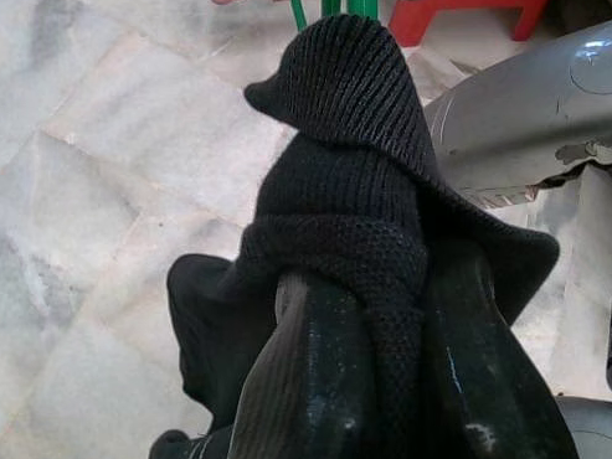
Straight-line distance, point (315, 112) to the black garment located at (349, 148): 9 mm.
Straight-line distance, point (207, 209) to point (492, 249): 871 mm.
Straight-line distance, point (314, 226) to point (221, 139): 942 mm.
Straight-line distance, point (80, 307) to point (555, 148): 787 mm.
